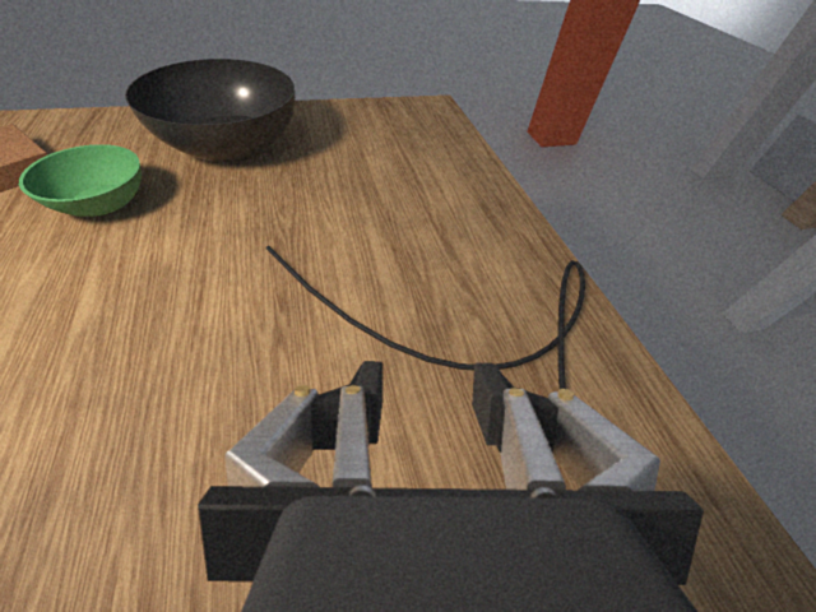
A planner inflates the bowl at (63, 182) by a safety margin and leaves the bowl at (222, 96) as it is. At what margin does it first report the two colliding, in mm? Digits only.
29
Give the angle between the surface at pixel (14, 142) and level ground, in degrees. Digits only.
0
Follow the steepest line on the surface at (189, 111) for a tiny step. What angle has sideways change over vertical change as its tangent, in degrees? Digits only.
44
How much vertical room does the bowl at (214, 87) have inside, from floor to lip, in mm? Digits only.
56
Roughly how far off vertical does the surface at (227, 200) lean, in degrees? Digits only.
90
